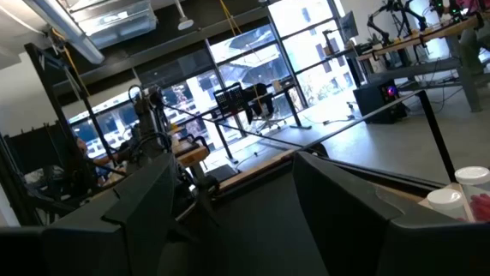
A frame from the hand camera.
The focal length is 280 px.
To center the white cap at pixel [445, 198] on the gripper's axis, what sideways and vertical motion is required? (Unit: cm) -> Move 19.8 cm to the right and 9.8 cm down.
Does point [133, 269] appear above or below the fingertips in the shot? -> In the shot, point [133, 269] is below the fingertips.
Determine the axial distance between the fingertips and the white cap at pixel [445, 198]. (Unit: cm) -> Approximately 11.4 cm.
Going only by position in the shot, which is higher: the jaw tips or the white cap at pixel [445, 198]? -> The jaw tips are higher in the shot.
